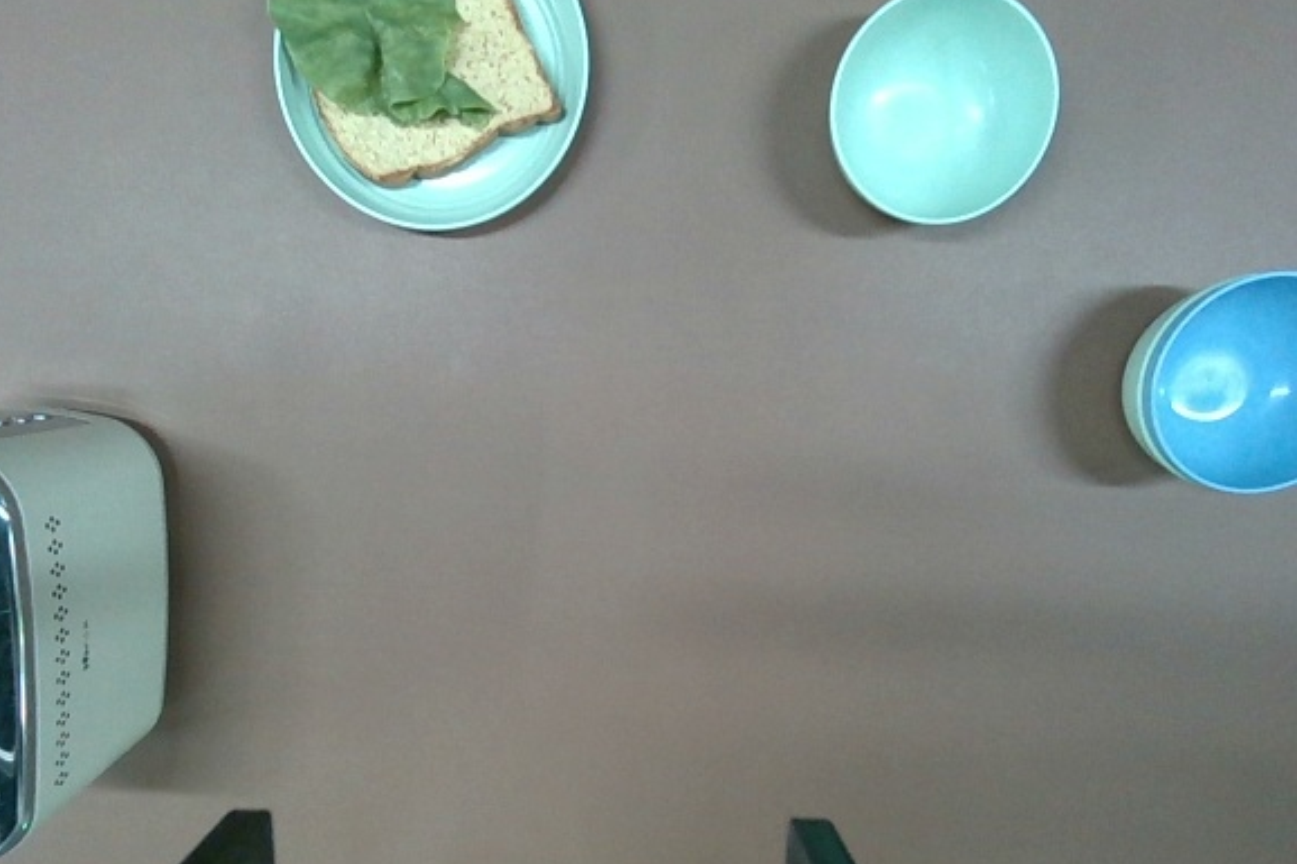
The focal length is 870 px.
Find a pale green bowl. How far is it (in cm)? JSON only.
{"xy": [945, 84], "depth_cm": 54.7}
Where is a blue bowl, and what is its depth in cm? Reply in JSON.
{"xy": [1210, 405], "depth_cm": 58.1}
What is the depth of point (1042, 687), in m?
0.65
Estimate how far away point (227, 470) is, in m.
0.62
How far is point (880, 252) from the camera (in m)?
0.58
